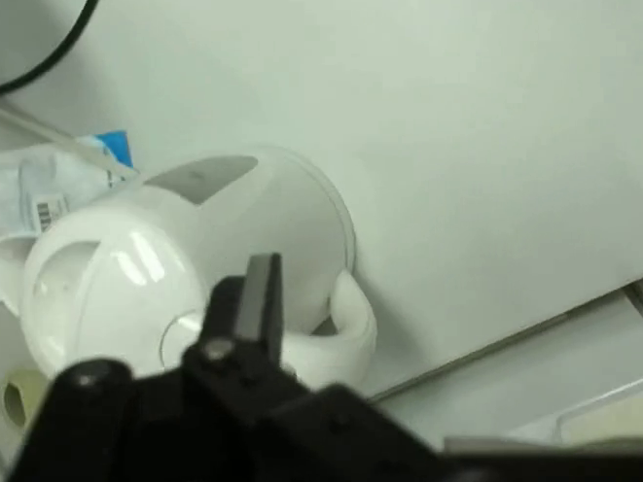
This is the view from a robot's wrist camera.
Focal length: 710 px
In this image, the depth of the point at (184, 73) is roughly 23.4 in.
Out of the point at (339, 145) and the point at (217, 224), the one further from the camera is the point at (339, 145).
The Euclidean distance from the point at (184, 73) to the point at (215, 113) measures 1.7 in.
From the viewpoint of this photo, the point at (215, 113) is 23.3 in away.
